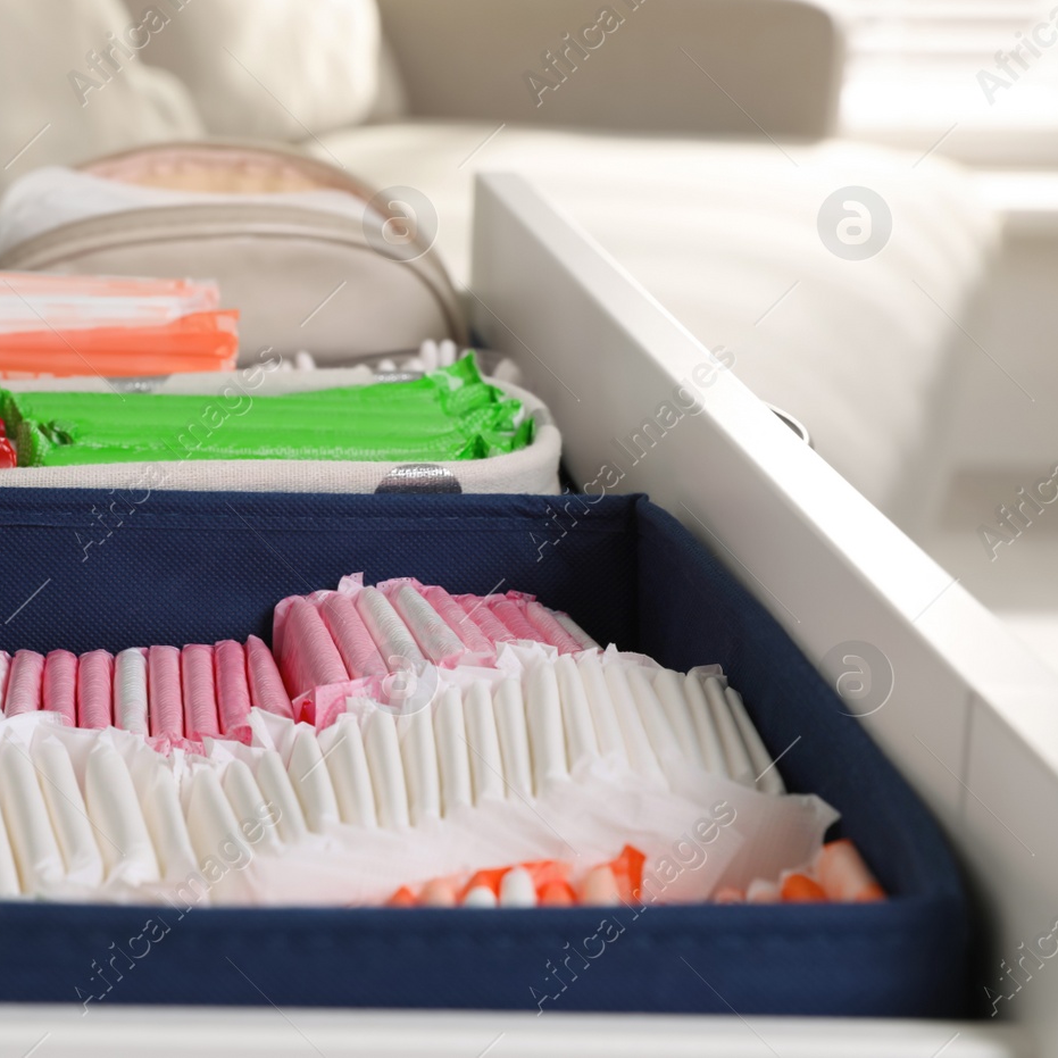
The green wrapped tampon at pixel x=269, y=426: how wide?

The true width of the green wrapped tampon at pixel x=269, y=426 is 0.020 m.

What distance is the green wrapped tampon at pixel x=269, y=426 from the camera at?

In this image, the depth of the green wrapped tampon at pixel x=269, y=426 is roughly 0.806 m.

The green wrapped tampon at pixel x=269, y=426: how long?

The physical length of the green wrapped tampon at pixel x=269, y=426 comes to roughly 0.172 m.

